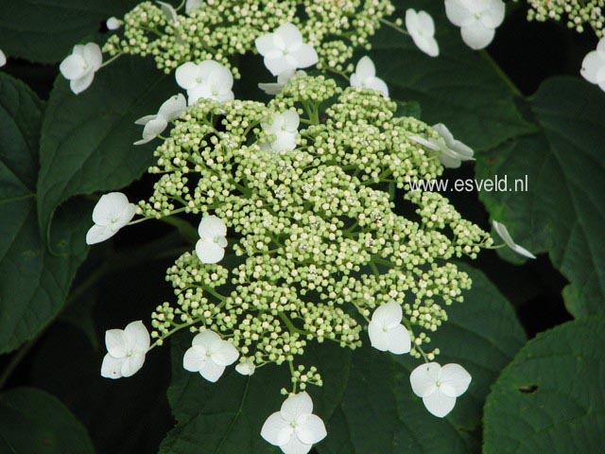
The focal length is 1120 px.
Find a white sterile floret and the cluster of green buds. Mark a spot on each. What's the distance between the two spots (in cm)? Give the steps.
White sterile floret: at (285, 50), depth ≈ 38.2 cm
Cluster of green buds: at (307, 222), depth ≈ 33.9 cm
Difference in the image plane ≈ 5.9 cm
Depth difference = 38.2 − 33.9 = 4.3 cm
Total distance = √(difference in the image plane² + depth difference²) = √(5.9² + 4.3²) = 7.3 cm
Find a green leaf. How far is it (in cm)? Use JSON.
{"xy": [98, 133], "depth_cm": 40.1}
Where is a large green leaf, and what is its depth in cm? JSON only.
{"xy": [243, 402], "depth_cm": 35.6}
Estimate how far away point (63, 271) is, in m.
0.40
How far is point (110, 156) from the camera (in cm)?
39.5
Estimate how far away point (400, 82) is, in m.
0.44
